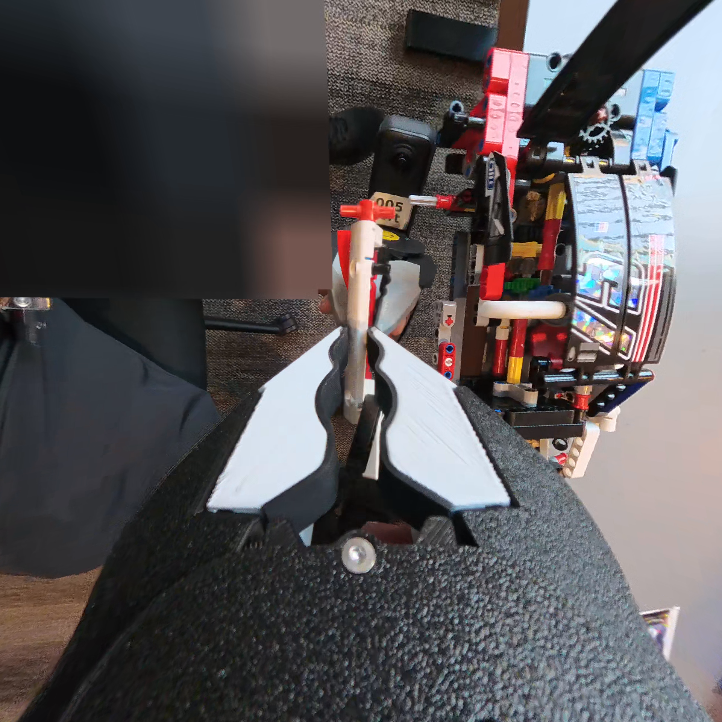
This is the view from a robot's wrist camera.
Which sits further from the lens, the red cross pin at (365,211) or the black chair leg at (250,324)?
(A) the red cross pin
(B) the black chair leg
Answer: B
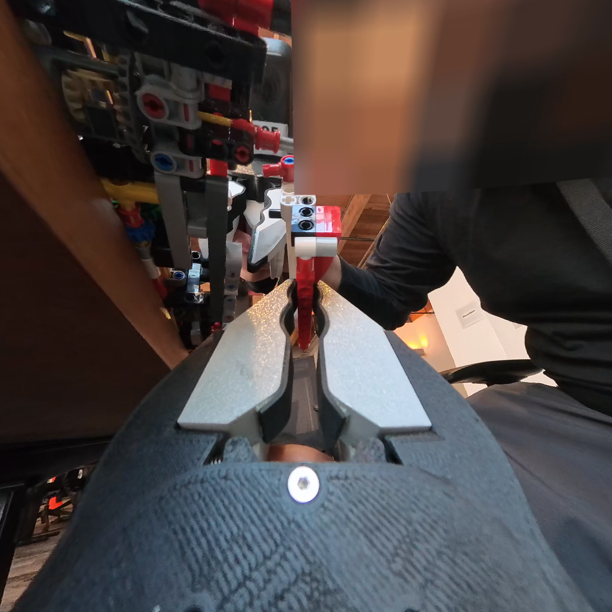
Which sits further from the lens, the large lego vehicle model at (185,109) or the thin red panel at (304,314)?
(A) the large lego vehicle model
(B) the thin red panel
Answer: B
